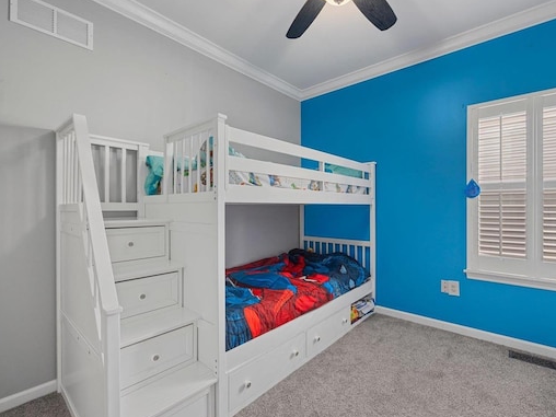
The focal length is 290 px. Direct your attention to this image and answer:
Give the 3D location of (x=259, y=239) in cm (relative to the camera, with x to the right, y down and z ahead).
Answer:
(-19, 35, 329)

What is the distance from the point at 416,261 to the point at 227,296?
189cm

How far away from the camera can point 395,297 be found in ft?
9.56

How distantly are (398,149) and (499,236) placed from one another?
47.9 inches

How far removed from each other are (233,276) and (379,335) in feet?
4.62

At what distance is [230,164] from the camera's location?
1.64 meters

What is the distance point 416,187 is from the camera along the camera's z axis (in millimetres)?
2782

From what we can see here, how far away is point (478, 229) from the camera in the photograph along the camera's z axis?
240 cm

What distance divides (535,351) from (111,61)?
3.91 metres

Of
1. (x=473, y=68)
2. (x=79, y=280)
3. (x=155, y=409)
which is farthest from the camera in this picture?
(x=473, y=68)

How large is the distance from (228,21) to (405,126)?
191 centimetres

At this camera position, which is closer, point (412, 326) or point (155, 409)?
point (155, 409)

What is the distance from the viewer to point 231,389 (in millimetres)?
1614

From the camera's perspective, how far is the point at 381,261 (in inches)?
119

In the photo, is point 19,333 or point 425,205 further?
point 425,205

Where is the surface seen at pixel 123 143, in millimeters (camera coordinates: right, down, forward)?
(-1111, -467, 2154)

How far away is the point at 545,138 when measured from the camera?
6.92 ft

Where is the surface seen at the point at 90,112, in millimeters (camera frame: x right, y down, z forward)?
(-1296, -670, 2086)

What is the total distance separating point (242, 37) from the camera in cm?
262

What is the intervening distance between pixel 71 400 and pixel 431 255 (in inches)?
114

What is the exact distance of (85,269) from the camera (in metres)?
1.47

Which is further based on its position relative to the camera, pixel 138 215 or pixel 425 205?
pixel 425 205

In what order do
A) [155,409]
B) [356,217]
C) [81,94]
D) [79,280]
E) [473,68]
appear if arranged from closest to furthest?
[155,409]
[79,280]
[81,94]
[473,68]
[356,217]
